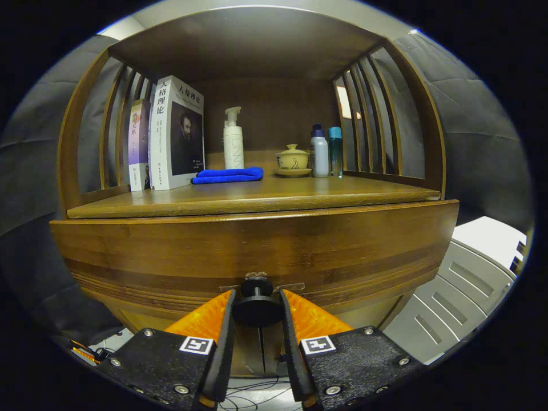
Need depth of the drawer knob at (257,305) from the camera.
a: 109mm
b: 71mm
a: 109mm
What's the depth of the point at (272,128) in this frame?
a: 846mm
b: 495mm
b: 495mm
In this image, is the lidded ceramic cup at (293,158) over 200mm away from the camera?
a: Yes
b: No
a: Yes
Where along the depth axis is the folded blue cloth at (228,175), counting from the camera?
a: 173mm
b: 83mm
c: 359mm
c: 359mm
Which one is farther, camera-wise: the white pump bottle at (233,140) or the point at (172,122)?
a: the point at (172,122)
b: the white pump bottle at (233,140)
b: the white pump bottle at (233,140)
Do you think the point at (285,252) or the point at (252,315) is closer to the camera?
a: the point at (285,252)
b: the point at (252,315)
b: the point at (252,315)
